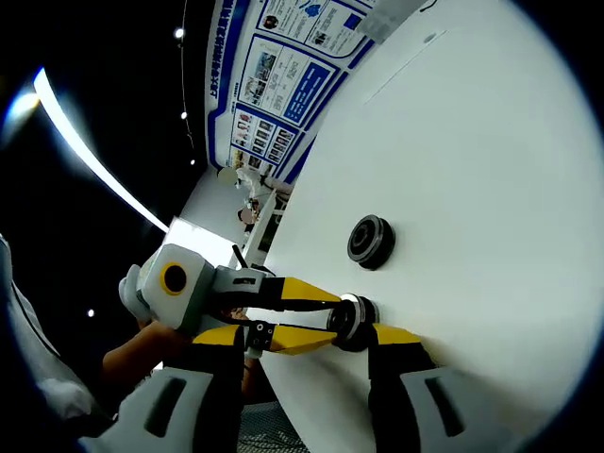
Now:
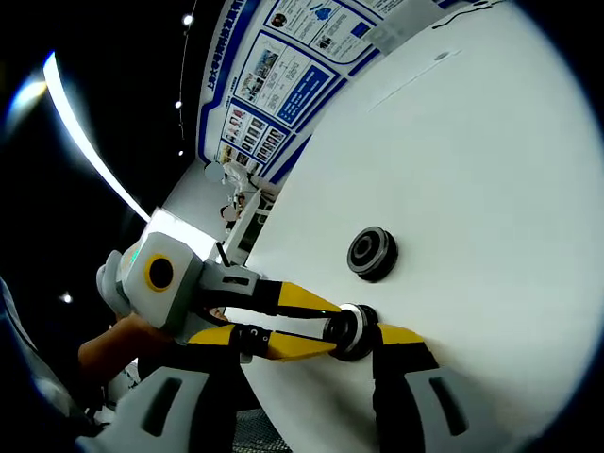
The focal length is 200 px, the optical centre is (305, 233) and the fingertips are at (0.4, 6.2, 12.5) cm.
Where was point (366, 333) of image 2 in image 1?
[362, 326]
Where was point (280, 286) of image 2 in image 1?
[283, 281]
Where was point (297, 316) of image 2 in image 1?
[303, 310]
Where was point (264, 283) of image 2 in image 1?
[269, 280]
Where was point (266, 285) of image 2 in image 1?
[271, 282]
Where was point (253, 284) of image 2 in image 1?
[259, 282]
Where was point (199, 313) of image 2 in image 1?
[213, 315]
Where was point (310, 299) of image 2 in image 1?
[311, 291]
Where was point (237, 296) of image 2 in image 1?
[246, 295]
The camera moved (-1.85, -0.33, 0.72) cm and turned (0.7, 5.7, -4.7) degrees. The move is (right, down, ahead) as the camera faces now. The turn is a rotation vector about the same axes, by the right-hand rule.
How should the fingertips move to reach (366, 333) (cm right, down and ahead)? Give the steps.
Match in image 1: (362, 326)
Lens distortion: noticeable, but triangulation still works here
Without the rotation = (362, 326) rotated by (-0.7, -5.7, 4.7) degrees = (334, 330)
Parallax in x = 334 - 366 = -32 px
Pixels from centre = 334 - 305 = 29 px
Depth = (focal length · move right - pixels from centre · move ahead) / parallax = (200 · (-1.85) - 29 · 0.72) / (-32) = (-370 - 20.88) / (-32) = -390.88 / (-32) = 12.2 cm
Right of the camera ≈ 4.2 cm
Down from the camera ≈ 6.9 cm
Offset = (right, down, depth) - fingertips = (4.2, 6.9, 12.2) - (0.4, 6.2, 12.5) = (3.8, 0.7, -0.3) cm
Between the fingers? maybe
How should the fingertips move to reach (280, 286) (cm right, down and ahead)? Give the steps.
Match in image 1: (283, 281)
Lens distortion: small
Without the rotation = (283, 281) rotated by (-0.7, -5.7, 4.7) degrees = (258, 282)
Parallax in x = 258 - 280 = -22 px
Pixels from centre = 258 - 305 = -47 px
Depth = (focal length · move right - pixels from centre · move ahead) / parallax = (200 · (-1.85) - (-47) · 0.72) / (-22) = (-370 - (-33.84)) / (-22) = -336.16 / (-22) = 15.3 cm
Right of the camera = (x - centre x) · depth / focal length = (280 - 305) · 15.3 / 200 = -1.9 cm
Down from the camera = (y - centre y) · depth / focal length = (286 - 233) · 15.3 / 200 = 4.1 cm
Offset = (right, down, depth) - fingertips = (-1.9, 4.1, 15.3) - (0.4, 6.2, 12.5) = (-2.3, -2.1, 2.8) cm
Between the fingers? no
